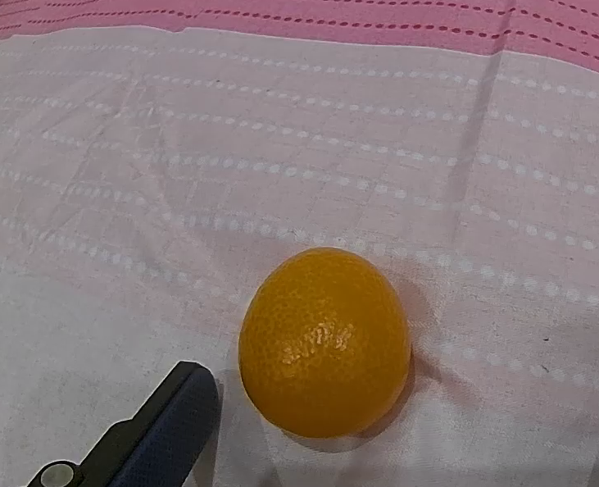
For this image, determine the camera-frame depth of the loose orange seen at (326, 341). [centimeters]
Close to 9cm.
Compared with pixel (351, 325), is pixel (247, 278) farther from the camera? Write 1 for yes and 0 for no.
1
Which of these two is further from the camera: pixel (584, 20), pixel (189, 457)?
Pixel (584, 20) is farther.
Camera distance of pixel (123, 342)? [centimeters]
Looks like 13cm.
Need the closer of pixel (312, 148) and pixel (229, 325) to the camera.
Pixel (229, 325).
